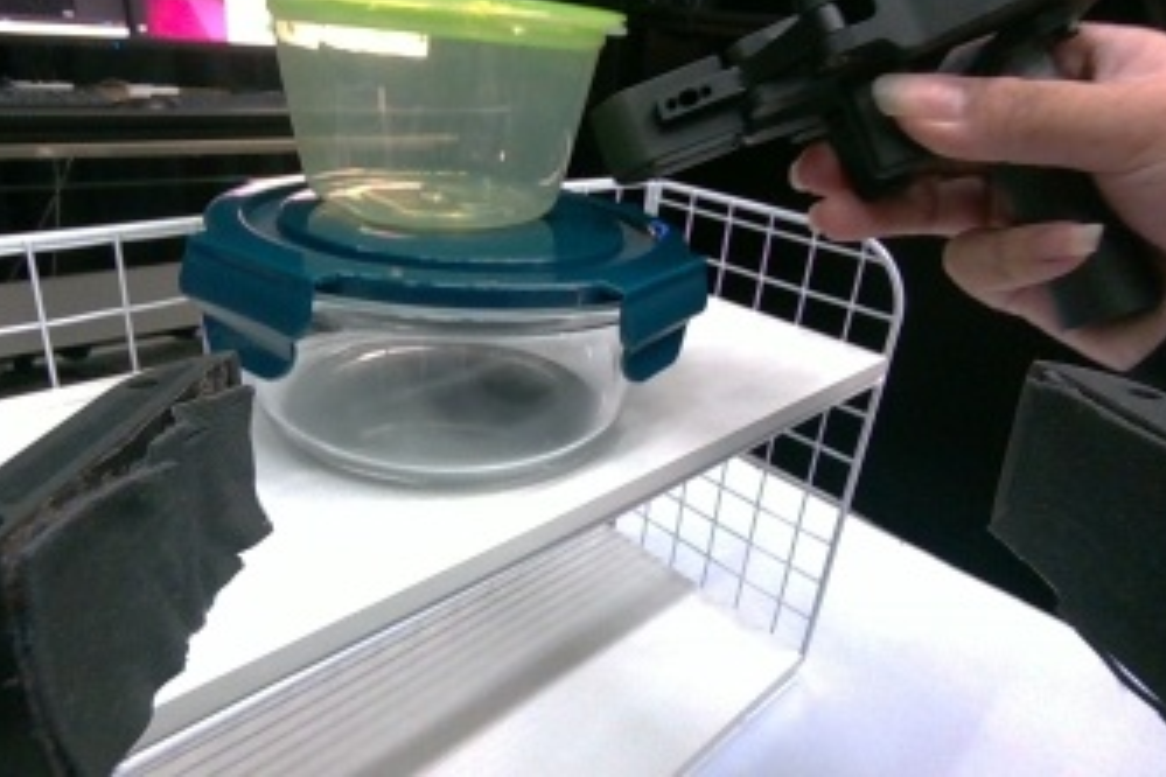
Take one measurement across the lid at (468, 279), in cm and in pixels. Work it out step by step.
Actual span ≈ 14.4 cm
Edges: (183, 277), (705, 282)
Apparent span = √((705 − 183)² + (282 − 277)²) = 522 px
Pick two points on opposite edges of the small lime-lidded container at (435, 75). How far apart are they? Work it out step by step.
Actual span ≈ 8.7 cm
Edges: (287, 99), (580, 120)
Apparent span = √((580 − 287)² + (120 − 99)²) = 294 px
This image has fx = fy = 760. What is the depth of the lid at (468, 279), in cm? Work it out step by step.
Distance = focal length × actual span ÷ apparent span = 760 × 14.4 ÷ 522 = 21.0 cm
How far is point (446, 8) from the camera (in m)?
0.19
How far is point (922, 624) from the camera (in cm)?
48.4
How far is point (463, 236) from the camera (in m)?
0.22
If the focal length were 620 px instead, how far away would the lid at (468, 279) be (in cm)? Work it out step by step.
Distance = focal length × actual span ÷ apparent span = 620 × 14.4 ÷ 522 = 17.1 cm
